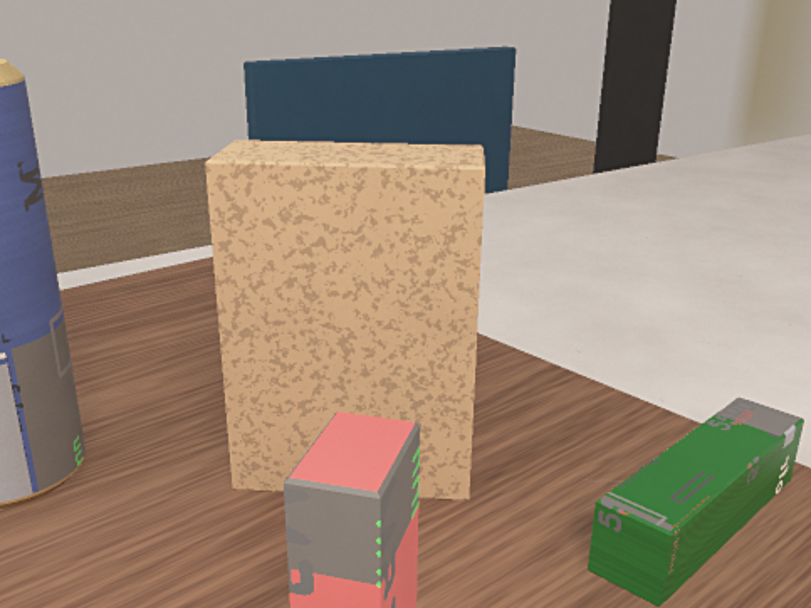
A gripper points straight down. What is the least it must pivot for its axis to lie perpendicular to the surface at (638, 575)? About 90 deg.
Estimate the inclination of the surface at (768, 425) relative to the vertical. About 90 deg.
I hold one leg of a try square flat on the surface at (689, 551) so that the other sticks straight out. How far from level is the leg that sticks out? About 0 deg.
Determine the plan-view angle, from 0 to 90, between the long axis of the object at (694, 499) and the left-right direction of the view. About 46 deg.
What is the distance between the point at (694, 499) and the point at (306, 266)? About 12.9 centimeters.
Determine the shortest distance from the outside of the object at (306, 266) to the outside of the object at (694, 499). About 4.8 centimeters.
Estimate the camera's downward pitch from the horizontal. About 21 deg.
